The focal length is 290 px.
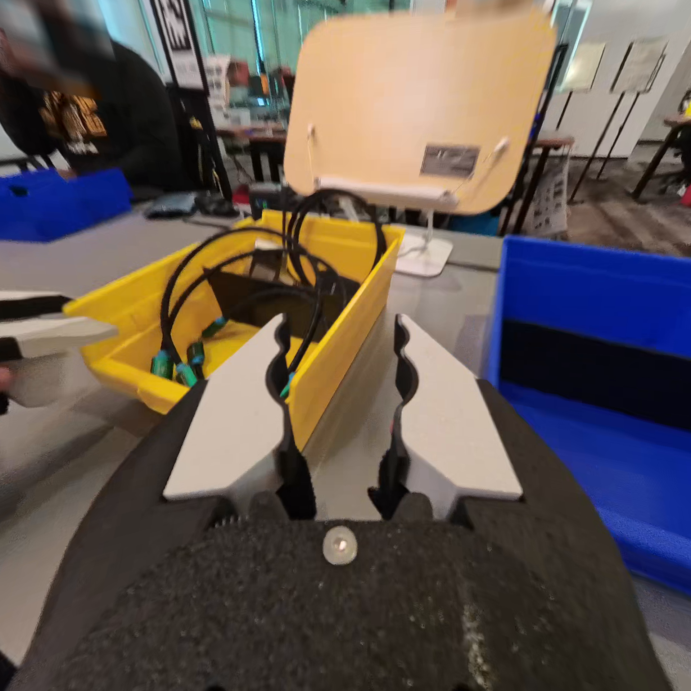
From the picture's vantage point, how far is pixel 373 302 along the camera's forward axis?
0.319 m

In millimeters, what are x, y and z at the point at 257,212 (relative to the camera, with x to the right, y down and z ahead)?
(-192, -290, 632)

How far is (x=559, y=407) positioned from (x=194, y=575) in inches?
12.78

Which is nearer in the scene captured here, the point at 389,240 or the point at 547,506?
the point at 547,506

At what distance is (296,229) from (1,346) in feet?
1.027

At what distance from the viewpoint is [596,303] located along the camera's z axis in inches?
13.37

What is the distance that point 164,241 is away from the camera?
0.611 metres

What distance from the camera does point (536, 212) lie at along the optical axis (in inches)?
81.40

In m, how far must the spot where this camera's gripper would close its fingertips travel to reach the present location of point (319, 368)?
0.063

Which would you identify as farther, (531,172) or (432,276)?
(531,172)

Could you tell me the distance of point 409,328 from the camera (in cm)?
11.7

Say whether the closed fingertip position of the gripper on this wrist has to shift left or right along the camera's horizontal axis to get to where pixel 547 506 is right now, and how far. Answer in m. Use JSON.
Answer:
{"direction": "right", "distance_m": 0.042}

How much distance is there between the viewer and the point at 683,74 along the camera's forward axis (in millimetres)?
4122

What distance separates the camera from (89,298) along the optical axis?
0.244m

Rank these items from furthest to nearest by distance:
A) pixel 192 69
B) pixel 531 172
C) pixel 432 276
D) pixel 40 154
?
1. pixel 531 172
2. pixel 40 154
3. pixel 192 69
4. pixel 432 276

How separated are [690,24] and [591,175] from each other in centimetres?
220.4

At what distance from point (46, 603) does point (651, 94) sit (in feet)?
23.652

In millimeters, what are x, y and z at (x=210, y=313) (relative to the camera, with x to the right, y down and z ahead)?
(-168, -40, 361)

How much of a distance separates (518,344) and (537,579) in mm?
259

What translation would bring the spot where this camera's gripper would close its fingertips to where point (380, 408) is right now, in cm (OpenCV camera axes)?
(3.5, 7.6, 12.7)

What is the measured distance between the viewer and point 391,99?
1.331 ft

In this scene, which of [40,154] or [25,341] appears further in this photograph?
[40,154]

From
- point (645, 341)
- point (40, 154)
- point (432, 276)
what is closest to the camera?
point (645, 341)

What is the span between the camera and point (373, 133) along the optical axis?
1.376ft

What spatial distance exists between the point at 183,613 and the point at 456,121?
20.02 inches

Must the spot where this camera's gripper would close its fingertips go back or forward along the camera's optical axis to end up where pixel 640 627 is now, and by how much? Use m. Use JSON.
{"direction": "back", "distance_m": 0.108}

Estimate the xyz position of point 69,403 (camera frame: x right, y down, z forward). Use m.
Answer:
(-0.271, 0.057, 0.285)
